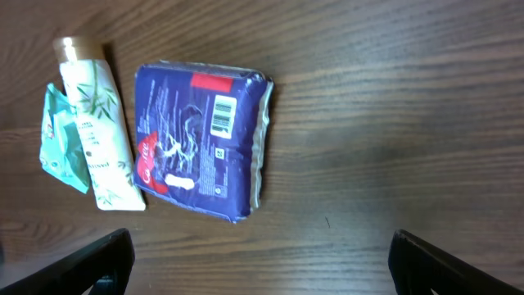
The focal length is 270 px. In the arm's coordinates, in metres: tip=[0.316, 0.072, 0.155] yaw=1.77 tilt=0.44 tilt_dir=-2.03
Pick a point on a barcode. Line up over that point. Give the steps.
Barcode: pixel (223, 119)
Where the gripper would land: (323, 156)
Gap right in the image ~ -0.074 m
Gap up in the image ~ 0.036 m
Image right, in the arm's axes = (cos(yaw), sin(yaw)) = (cos(1.77), sin(1.77)) = (-0.198, 0.980)
Image up, in the arm's axes = (-sin(yaw), cos(yaw)) = (-0.980, -0.198)
Move = gap right * image right + gap up * image up = -0.074 * (-0.198, 0.980) + 0.036 * (-0.980, -0.198) = (-0.021, -0.080) m
Goal = tip + move = (0.316, 0.072) + (-0.021, -0.080) = (0.295, -0.008) m
Distance to move = sqrt((-0.021)**2 + (-0.080)**2) = 0.083 m
Lined up before moving (within 0.02 m)? 0.083 >= 0.02, so no
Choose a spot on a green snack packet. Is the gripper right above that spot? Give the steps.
Green snack packet: pixel (62, 159)
Where the gripper would land: (323, 156)
Gap right in the image ~ -0.324 m
Gap up in the image ~ -0.022 m
Image right, in the arm's axes = (cos(yaw), sin(yaw)) = (cos(1.77), sin(1.77)) = (-0.198, 0.980)
Image up, in the arm's axes = (-sin(yaw), cos(yaw)) = (-0.980, -0.198)
Move = gap right * image right + gap up * image up = -0.324 * (-0.198, 0.980) + (-0.022) * (-0.980, -0.198) = (0.086, -0.313) m
Goal = tip + move = (0.316, 0.072) + (0.086, -0.313) = (0.402, -0.241) m
Distance to move = sqrt(0.086**2 + (-0.313)**2) = 0.325 m
Lined up (within 0.02 m)? 0.325 >= 0.02, so no
